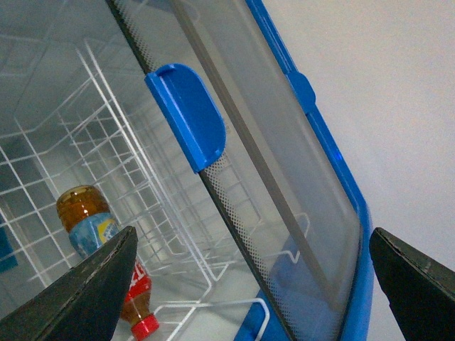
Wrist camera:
Operator: Is the blue handle located at [188, 117] nearer the camera than the drink located at [88, 231], or is it the reverse?
Robot: the blue handle
Operator: Can you estimate how wide the blue handle located at [188, 117] actually is?
Robot: 36 mm
Operator: Okay, and how long is the blue handle located at [188, 117]?
Robot: 76 mm
Operator: In the actual world, the blue handle located at [188, 117] is how far from the drink located at [88, 231]?
Robot: 251 mm
